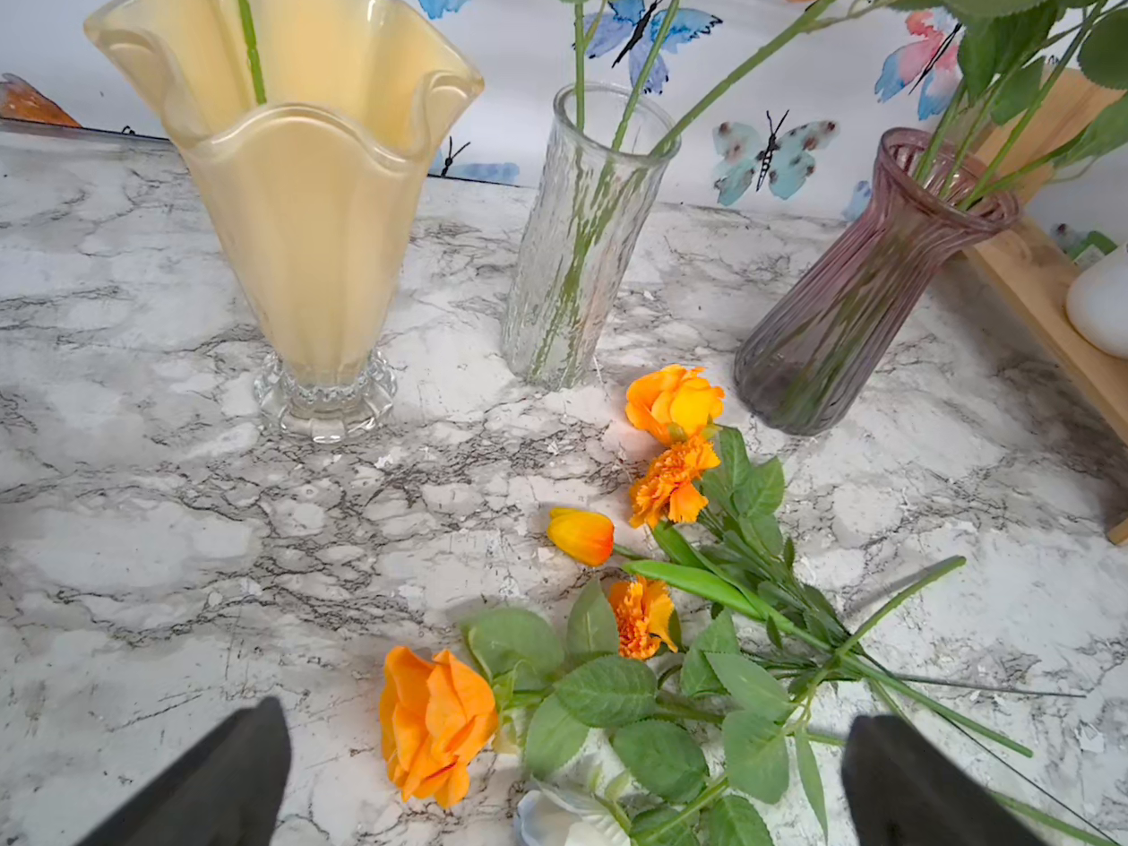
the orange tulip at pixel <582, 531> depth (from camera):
37.0 centimetres
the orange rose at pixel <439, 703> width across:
5.4 centimetres
